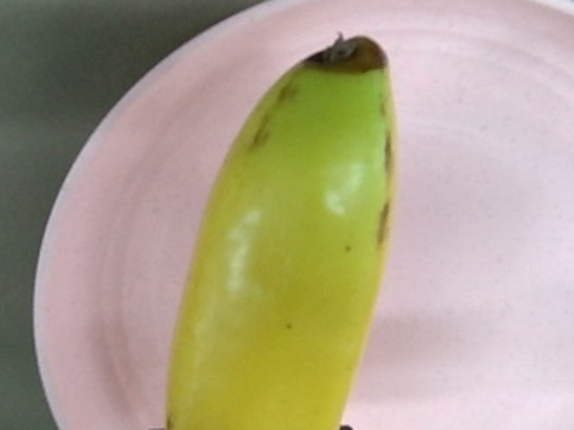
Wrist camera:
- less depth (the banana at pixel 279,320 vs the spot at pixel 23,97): the banana at pixel 279,320
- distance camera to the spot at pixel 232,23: 15.4 cm
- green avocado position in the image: not visible
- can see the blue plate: false
